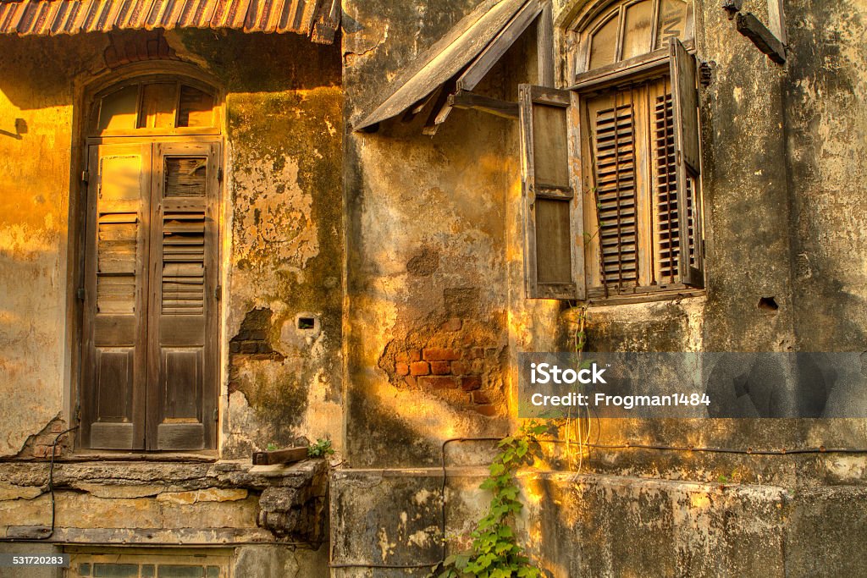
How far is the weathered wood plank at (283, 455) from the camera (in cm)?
565.2
